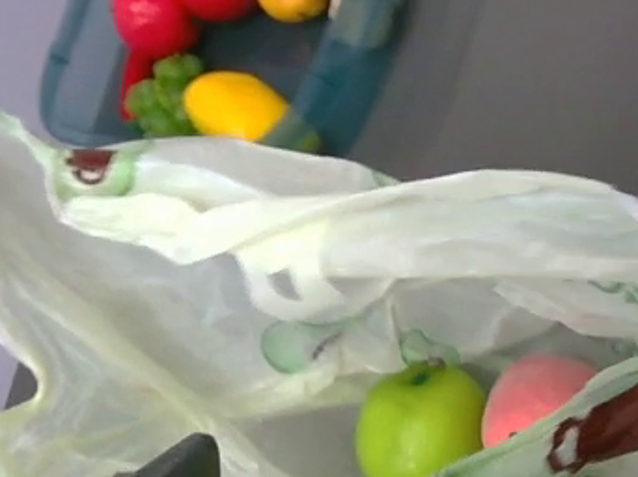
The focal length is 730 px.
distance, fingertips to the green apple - 9.3 inches
